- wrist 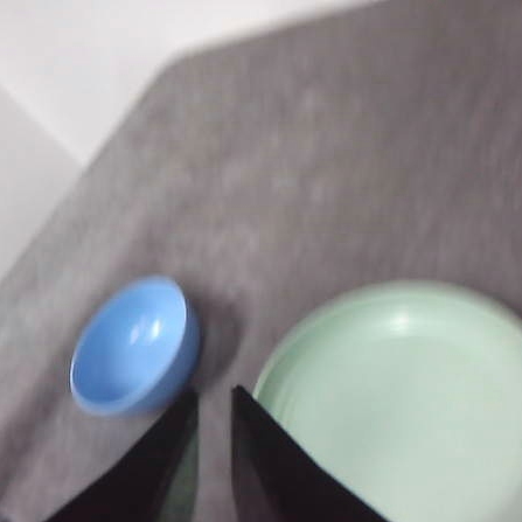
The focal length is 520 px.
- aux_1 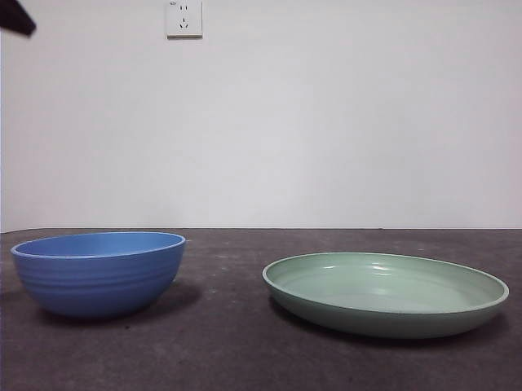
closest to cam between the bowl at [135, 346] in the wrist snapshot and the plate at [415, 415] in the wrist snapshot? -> the plate
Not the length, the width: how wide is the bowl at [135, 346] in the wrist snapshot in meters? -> approximately 0.132 meters
